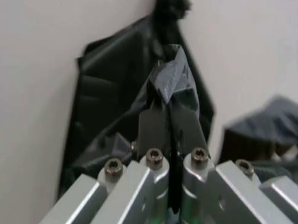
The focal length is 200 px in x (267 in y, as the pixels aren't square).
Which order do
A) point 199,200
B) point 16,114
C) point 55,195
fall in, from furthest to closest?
point 55,195
point 16,114
point 199,200

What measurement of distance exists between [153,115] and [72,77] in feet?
0.919

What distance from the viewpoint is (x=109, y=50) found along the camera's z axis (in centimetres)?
34.1

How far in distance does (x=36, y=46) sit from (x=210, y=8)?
36.9cm

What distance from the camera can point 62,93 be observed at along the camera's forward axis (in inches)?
13.91

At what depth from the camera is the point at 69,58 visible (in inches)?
13.71

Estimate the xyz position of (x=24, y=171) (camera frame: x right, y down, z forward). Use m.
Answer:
(-0.215, 0.078, 0.348)

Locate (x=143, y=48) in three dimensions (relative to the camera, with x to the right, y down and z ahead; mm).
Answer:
(-9, -89, 377)

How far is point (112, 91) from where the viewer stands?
0.355 m

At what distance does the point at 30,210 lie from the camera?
36.3 centimetres

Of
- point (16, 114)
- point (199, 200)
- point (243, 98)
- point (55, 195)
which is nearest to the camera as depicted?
point (199, 200)

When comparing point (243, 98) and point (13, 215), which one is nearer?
point (13, 215)

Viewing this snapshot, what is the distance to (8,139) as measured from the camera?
32.8 centimetres

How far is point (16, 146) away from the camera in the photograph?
0.335m

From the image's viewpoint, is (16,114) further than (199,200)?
Yes

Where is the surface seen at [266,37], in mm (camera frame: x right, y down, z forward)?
(326, -155, 554)

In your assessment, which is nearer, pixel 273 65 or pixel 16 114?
pixel 16 114

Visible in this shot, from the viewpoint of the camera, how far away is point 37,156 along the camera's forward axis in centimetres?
35.3

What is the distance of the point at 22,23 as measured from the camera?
0.309 m

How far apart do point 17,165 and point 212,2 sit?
0.466 meters

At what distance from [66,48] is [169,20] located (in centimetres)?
19.3

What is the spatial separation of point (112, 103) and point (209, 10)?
28.0cm

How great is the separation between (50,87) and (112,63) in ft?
0.364
